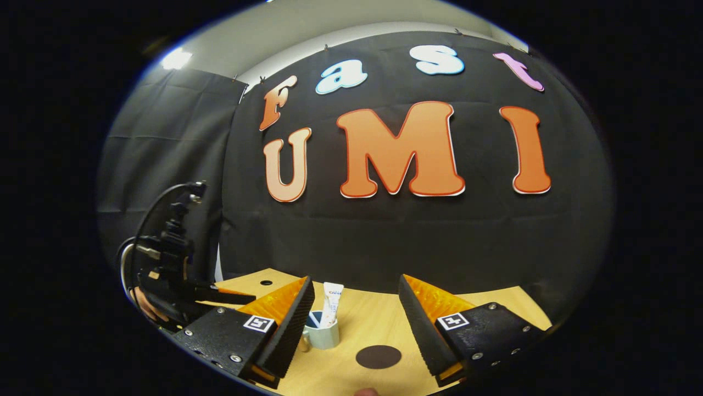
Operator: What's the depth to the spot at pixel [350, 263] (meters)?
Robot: 0.569 meters.
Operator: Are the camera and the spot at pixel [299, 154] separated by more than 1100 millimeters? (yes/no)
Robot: No.
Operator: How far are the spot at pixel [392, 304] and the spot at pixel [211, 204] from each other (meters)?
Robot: 0.968 meters.
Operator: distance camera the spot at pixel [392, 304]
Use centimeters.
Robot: 46.7 centimeters.
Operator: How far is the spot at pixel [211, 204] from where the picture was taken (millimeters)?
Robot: 700 millimeters.
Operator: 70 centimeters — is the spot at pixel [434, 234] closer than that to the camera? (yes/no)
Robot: Yes.
